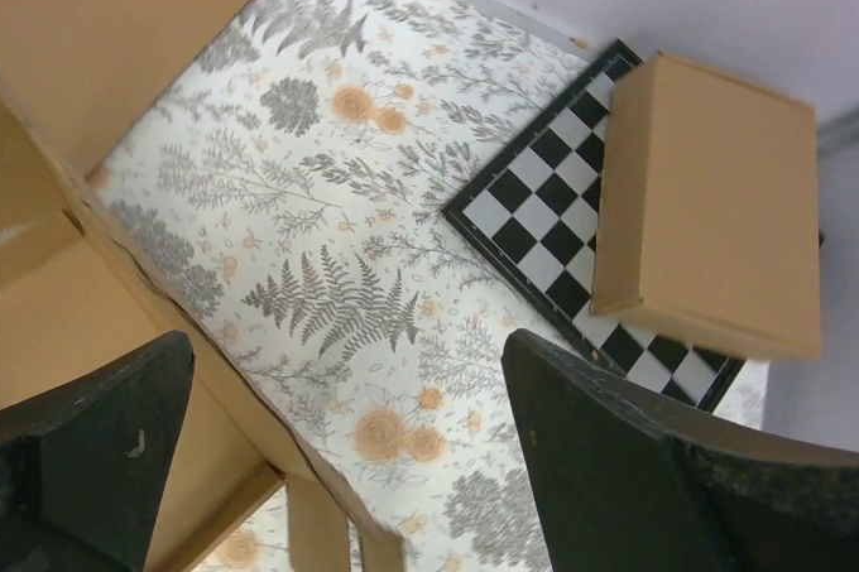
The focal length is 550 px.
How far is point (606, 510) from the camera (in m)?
0.090
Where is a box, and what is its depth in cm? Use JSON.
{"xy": [708, 274], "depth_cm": 47.1}
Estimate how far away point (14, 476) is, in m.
0.072
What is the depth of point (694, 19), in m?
0.557
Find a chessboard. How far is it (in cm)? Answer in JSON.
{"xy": [521, 211], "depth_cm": 52.3}
